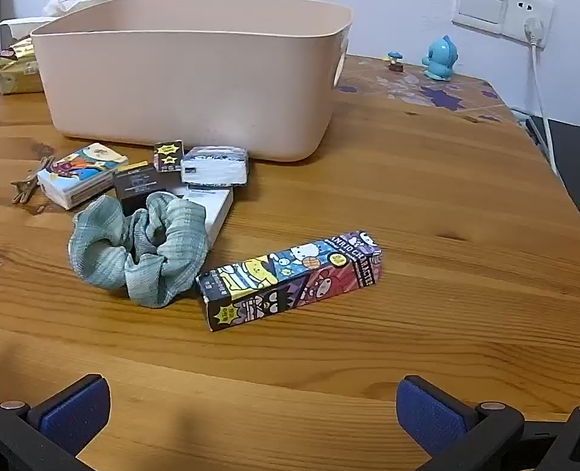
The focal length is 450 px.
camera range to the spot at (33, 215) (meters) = 0.320
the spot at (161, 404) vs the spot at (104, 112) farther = spot at (104, 112)
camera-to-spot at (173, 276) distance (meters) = 0.247
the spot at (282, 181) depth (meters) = 0.374
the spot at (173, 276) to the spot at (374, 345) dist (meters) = 0.121
